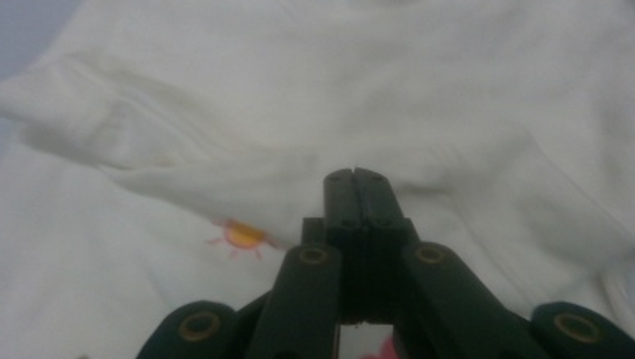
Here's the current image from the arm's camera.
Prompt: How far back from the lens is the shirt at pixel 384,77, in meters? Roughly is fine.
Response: 0.15m

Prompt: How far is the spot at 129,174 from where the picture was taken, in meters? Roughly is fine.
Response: 0.15m

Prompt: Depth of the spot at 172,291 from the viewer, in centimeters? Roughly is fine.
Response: 14cm

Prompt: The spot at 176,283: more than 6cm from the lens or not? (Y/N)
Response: Y

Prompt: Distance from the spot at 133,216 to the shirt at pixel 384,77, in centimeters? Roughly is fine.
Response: 12cm

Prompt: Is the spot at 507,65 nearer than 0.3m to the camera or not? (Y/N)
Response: Y

